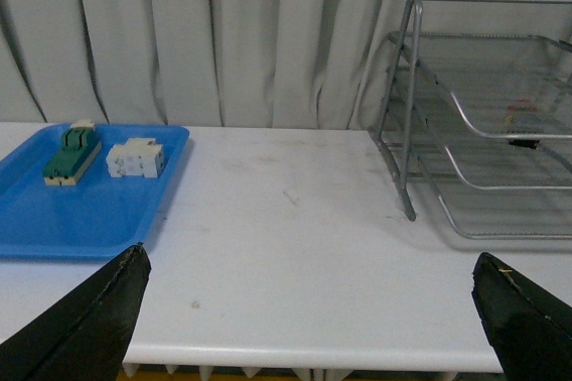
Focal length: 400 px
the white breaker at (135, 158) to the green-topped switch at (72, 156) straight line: 101 mm
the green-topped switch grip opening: 54 mm
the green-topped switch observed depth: 609 mm
